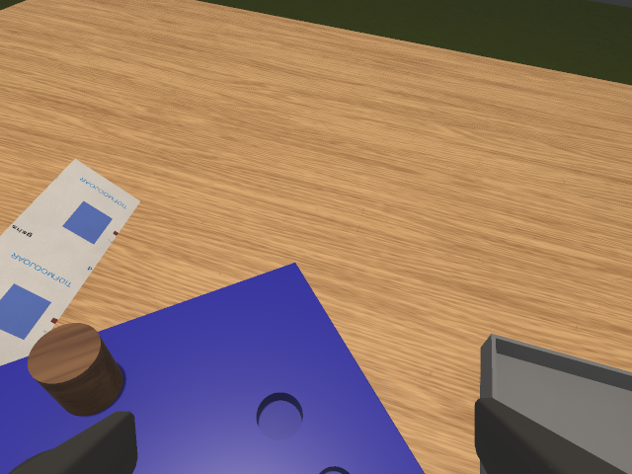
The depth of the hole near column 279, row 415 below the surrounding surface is 10 mm.
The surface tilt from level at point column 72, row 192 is 38°.
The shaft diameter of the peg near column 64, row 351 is 26 mm.
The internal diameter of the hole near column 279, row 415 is 21 mm.
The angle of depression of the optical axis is 47°.
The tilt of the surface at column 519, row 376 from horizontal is 0°.
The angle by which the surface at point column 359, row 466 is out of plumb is 90°.
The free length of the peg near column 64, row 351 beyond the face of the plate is 34 mm.
